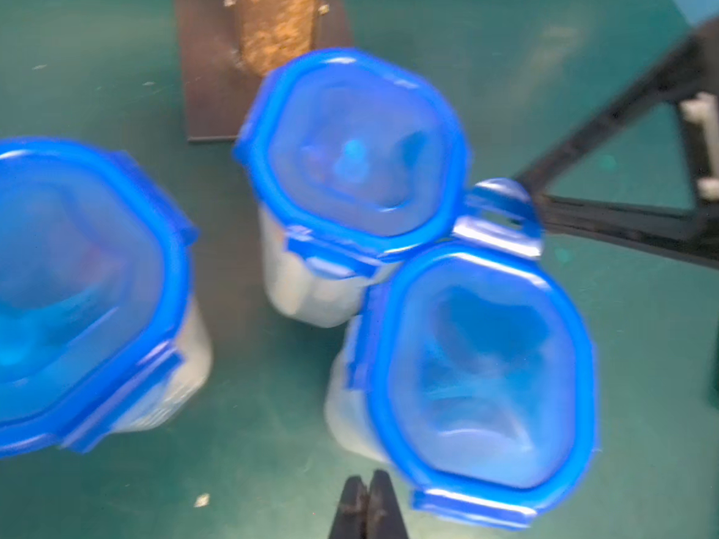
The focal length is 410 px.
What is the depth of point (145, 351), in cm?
11.3
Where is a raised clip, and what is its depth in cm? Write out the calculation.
Pixel: (502, 209)
Opposite edges: (464, 203), (542, 226)
Span in the image = sqrt((542 - 464)**2 + (226 - 203)**2) = 81 px
True span ~ 2.9 cm
Depth = focal length * true span / span in the image = 410 * 2.9 / 81 = 14.7 cm
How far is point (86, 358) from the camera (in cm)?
10.9
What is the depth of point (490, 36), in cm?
40.4
